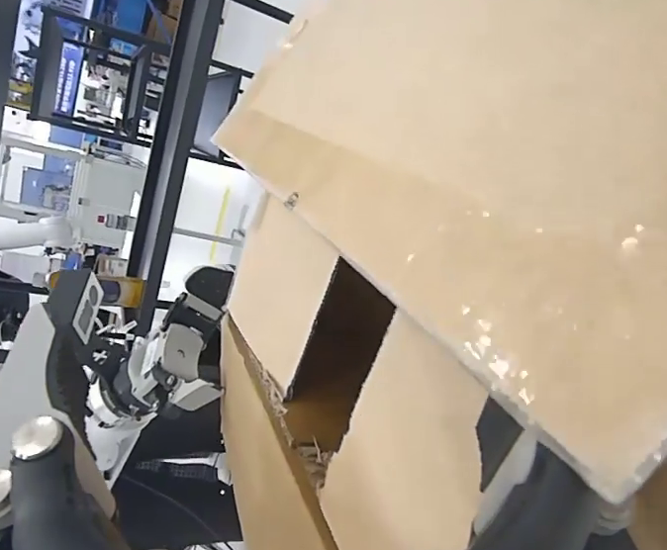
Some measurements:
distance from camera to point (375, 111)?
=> About 6.9 inches.
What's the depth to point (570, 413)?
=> Its depth is about 3.3 inches.
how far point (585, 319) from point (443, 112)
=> ~3.2 inches
